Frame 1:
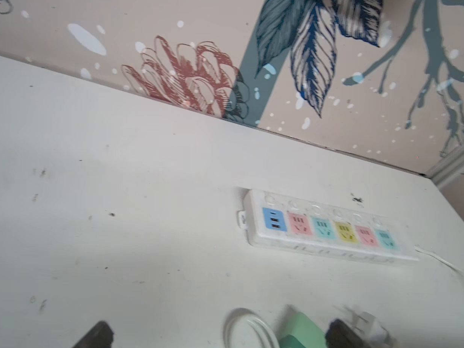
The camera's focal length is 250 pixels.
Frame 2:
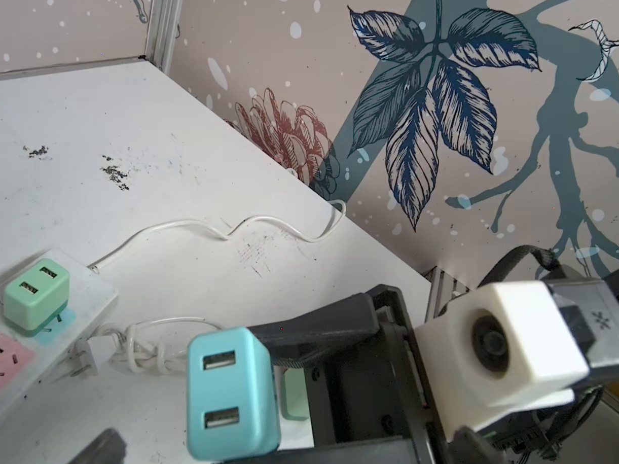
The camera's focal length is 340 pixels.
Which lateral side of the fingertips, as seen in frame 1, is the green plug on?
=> right
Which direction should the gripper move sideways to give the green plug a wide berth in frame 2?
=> right
